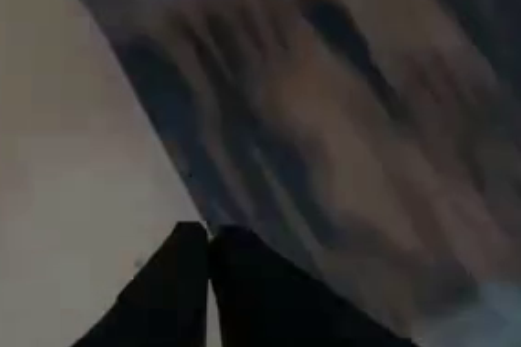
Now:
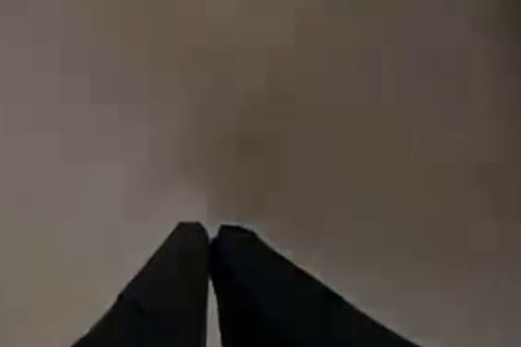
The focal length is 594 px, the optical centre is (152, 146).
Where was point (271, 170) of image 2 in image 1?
[19, 181]
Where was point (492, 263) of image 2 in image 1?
[155, 212]
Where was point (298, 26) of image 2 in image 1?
[15, 91]
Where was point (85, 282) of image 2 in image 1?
out of view
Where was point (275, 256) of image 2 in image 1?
on the gripper
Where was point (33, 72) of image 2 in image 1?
out of view
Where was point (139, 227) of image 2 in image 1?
out of view
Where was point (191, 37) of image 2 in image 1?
out of view
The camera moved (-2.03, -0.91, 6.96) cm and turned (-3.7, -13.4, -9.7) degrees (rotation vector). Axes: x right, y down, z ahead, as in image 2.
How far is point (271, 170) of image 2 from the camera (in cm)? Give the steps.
Same point in image 1: (19, 181)
Lens distortion: small
Corrected for the turn = (19, 181) rotated by (3.7, 13.4, 9.7) degrees = (159, 131)
Disparity in x = 159 − 271 = -112 px
Pixels from centre = 159 − 152 = 7 px
Depth = (focal length × move right − pixels from centre × move ahead) / disparity = (594 × (-2.03) − 7 × 6.96) / (-112) = (-1205.82 − 48.72) / (-112) = -1254.54 / (-112) = 11.2 cm
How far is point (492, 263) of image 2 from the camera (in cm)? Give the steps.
Same point in image 1: (155, 212)
Lens distortion: small
Corrected for the turn = (155, 212) rotated by (3.7, 13.4, 9.7) degrees = (287, 186)
Disparity in x = 287 − 492 = -205 px
Pixels from centre = 287 − 152 = 135 px
Depth = (focal length × move right − pixels from centre × move ahead) / disparity = (594 × (-2.03) − 135 × 6.96) / (-205) = (-1205.82 − 939.6) / (-205) = -2145.42 / (-205) = 10.5 cm
